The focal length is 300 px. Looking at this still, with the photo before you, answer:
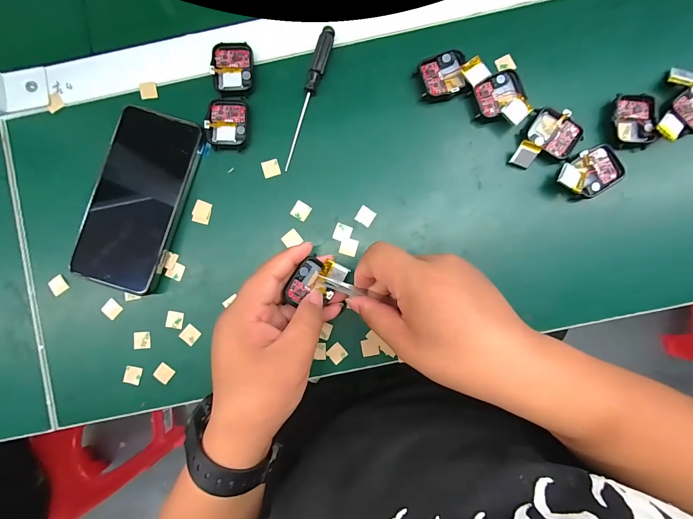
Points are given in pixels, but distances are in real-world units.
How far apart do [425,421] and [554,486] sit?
0.098 metres

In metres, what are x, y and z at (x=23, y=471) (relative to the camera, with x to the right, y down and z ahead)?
(-0.547, 0.359, 0.509)

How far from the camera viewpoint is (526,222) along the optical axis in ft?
0.931

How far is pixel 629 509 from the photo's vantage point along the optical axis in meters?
0.170

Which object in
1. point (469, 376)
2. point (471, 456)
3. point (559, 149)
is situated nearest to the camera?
point (469, 376)

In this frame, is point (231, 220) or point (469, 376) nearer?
point (469, 376)

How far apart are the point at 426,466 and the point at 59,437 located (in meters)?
0.776

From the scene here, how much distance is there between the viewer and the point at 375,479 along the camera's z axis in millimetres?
225

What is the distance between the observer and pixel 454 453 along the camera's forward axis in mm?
232

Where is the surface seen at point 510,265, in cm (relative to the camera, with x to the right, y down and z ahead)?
(15.1, 0.5, 28.2)

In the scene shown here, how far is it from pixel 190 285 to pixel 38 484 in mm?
601

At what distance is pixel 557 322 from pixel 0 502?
0.852 meters

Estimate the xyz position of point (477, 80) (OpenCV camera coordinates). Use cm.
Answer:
(11.4, -15.7, 26.7)

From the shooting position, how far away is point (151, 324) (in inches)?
11.21

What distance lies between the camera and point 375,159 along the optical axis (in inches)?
11.14

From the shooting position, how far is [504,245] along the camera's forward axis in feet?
0.926

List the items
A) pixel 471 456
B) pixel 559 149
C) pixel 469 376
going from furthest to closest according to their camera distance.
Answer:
pixel 559 149 > pixel 471 456 > pixel 469 376

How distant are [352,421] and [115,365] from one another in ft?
0.756

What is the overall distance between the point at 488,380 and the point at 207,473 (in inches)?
7.55

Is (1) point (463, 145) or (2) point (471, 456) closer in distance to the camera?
(2) point (471, 456)

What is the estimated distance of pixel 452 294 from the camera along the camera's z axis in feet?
0.607

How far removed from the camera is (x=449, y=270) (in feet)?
0.633

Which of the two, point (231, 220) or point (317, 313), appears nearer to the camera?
point (317, 313)
